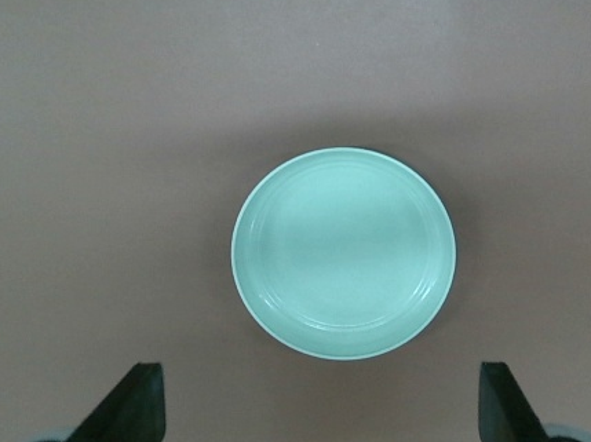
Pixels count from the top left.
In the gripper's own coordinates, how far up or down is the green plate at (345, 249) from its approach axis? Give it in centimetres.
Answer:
4 cm down.
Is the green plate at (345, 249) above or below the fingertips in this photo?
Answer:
Above.
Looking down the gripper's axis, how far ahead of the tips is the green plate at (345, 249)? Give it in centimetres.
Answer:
33 cm.
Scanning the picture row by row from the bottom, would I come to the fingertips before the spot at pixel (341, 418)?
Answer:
No.
